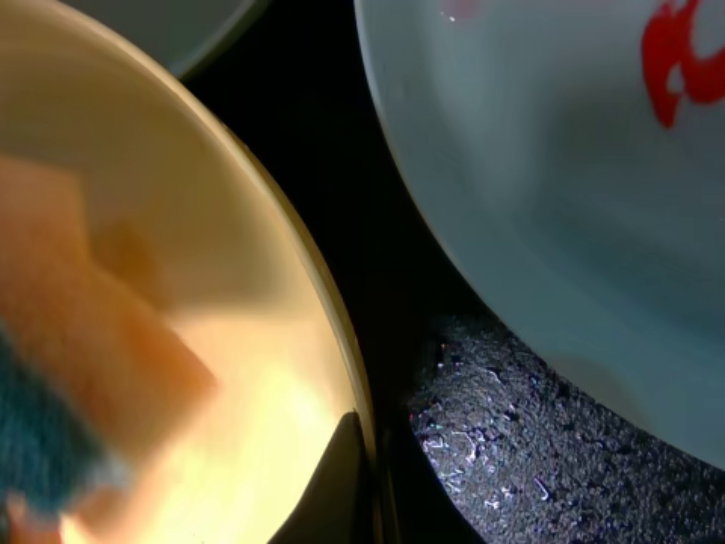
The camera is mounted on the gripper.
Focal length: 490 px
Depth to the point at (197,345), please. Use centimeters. About 12.3 cm.
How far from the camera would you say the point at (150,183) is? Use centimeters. About 11.8 cm.
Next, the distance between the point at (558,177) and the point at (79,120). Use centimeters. About 11.1 cm.
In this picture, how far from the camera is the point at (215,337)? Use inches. About 4.8 in.
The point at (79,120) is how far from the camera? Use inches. About 4.7 in.
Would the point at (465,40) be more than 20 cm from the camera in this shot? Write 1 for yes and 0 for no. 0
